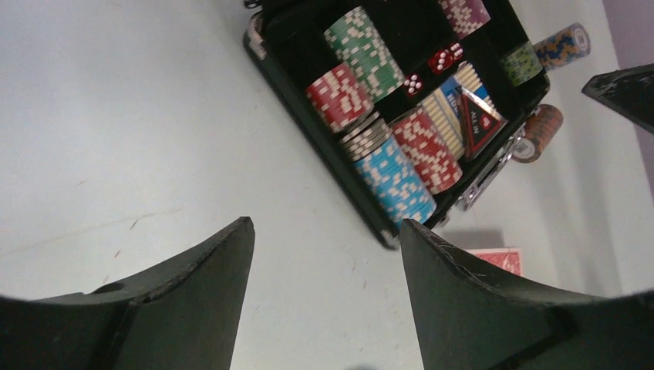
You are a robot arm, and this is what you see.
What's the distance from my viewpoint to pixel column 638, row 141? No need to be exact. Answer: 563 millimetres
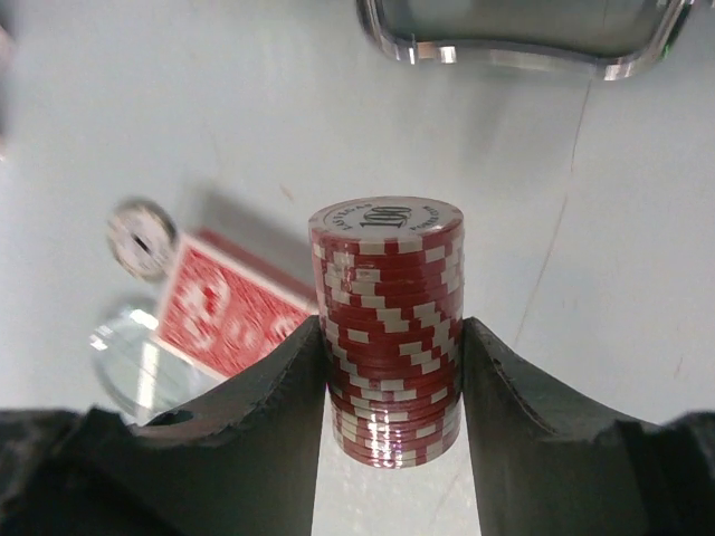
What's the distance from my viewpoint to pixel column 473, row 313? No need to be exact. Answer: 219 millimetres
